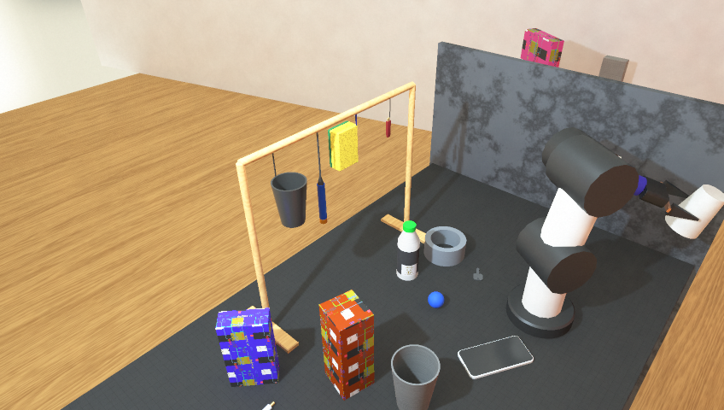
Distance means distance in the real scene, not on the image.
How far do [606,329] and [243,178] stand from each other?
32.82 inches

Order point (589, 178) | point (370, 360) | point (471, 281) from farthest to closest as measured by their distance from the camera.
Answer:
point (471, 281) → point (370, 360) → point (589, 178)

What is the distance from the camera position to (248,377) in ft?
3.163

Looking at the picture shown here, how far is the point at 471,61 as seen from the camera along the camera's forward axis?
1.414 metres

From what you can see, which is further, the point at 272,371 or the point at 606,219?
the point at 606,219

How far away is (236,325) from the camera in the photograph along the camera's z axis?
2.894ft

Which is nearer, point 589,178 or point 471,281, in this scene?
point 589,178

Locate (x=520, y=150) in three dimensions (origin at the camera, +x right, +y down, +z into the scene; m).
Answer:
(0.459, -0.157, 1.436)

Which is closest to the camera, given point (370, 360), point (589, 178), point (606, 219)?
point (589, 178)

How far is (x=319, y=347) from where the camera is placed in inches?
41.46

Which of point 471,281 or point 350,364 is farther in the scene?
point 471,281

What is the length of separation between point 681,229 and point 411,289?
0.598 m

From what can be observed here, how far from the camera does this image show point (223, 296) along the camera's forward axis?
8.010ft

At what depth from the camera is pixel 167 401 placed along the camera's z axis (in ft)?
3.127

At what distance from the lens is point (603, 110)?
4.031 feet

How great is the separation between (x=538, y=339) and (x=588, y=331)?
0.116 m

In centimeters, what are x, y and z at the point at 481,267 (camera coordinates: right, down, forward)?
(30.2, 15.8, 125.0)

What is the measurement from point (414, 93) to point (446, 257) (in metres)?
0.409

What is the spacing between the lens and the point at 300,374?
99.8 centimetres

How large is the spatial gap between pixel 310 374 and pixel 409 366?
206 millimetres

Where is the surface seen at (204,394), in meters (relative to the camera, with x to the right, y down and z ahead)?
(-0.306, 0.368, 0.964)

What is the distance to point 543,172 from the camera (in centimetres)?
141.6

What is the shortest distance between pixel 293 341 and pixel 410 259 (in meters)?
0.330
